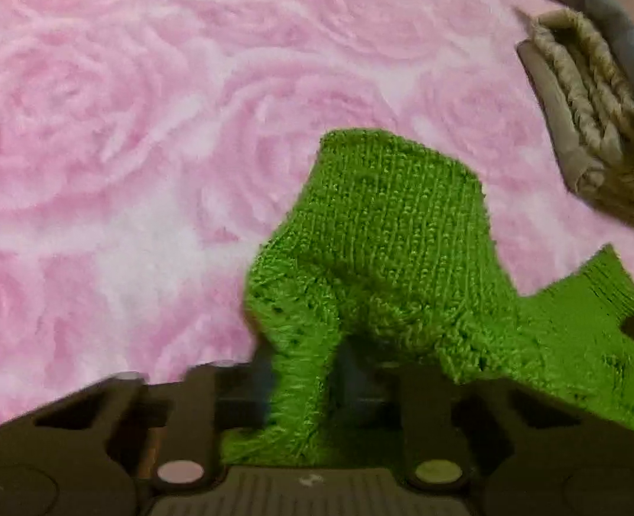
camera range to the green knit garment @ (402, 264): 121 millimeters.
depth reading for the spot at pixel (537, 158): 308 millimeters.
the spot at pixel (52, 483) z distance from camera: 53 millimeters.
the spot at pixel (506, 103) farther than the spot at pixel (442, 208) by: 201 millimeters.
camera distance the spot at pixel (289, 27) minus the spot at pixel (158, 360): 104 millimeters.
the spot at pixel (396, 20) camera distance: 313 millimeters.
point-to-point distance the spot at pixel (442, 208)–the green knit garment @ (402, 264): 20 millimeters.
